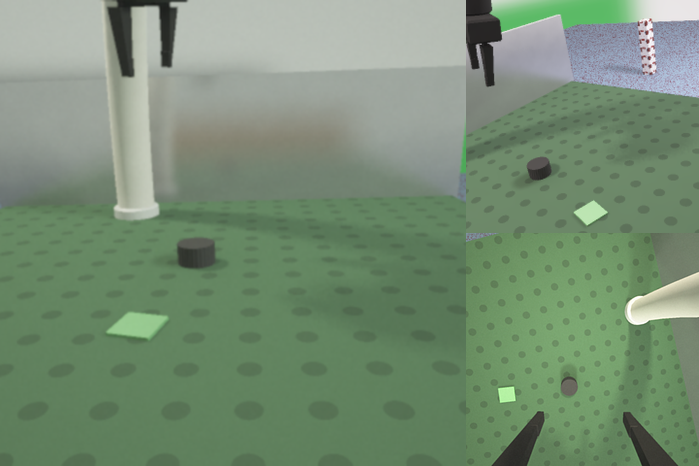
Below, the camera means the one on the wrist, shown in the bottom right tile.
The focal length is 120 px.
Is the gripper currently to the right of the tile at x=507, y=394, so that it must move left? Yes.
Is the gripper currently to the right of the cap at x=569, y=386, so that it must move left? Yes.
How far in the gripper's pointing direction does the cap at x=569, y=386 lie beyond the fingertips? 22.2 centimetres.
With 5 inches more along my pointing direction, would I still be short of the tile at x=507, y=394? Yes.
